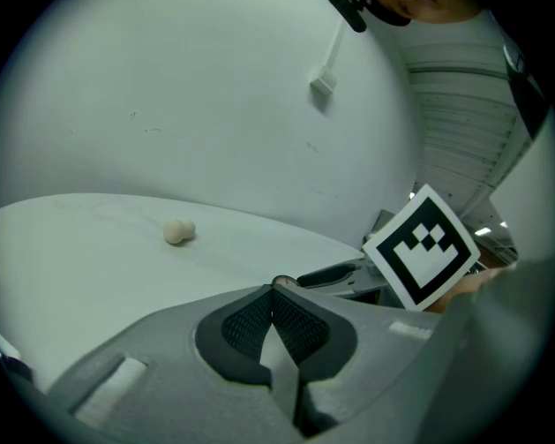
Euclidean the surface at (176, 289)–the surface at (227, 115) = 17.0 inches
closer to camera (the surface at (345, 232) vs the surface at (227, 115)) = the surface at (227, 115)
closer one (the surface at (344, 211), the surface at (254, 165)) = the surface at (254, 165)
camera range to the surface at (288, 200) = 20.7 inches
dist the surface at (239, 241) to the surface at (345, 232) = 31.0 inches
